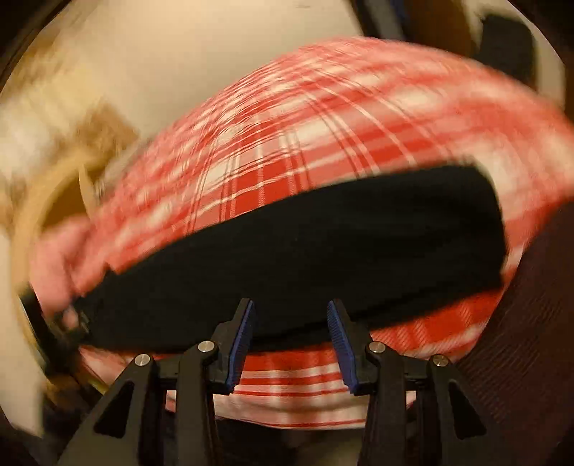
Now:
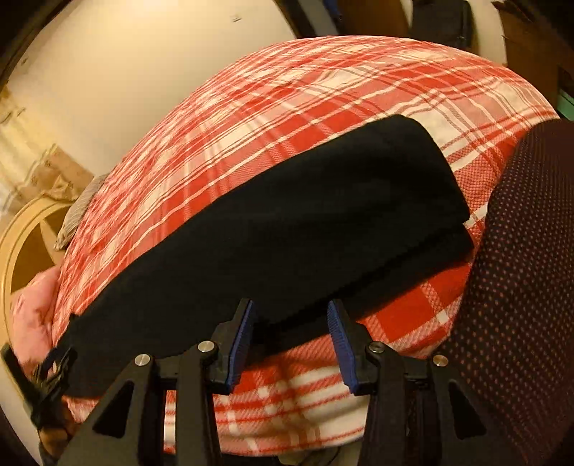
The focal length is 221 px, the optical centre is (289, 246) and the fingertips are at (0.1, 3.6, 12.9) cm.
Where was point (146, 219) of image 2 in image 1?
[210, 191]
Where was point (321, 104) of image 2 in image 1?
[396, 120]
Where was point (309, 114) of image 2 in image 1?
[386, 127]
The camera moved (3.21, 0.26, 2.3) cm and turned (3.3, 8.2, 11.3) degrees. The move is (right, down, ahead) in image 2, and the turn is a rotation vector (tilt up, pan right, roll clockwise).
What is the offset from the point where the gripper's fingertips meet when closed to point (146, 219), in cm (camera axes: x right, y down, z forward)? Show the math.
Match in image 1: (210, 191)
Lens distortion: too large to triangulate
Depth by eye ≈ 27.4 cm
Right of the camera ≈ -20.9 cm
Down from the camera ≈ -4.1 cm
Offset = (right, down, depth) - fingertips = (-20.9, -4.1, 27.4) - (0.1, 3.6, 12.9) = (-21.0, -7.7, 14.5) cm
Between the fingers? no
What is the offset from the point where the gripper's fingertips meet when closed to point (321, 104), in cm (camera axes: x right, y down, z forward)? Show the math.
Match in image 1: (396, 120)
Lens distortion: too large to triangulate
Depth by eye ≈ 22.0 cm
Right of the camera ≈ 3.8 cm
Down from the camera ≈ -16.8 cm
Offset = (right, down, depth) - fingertips = (3.8, -16.8, 22.0) - (0.1, 3.6, 12.9) = (3.7, -20.4, 9.1) cm
Between the fingers? no
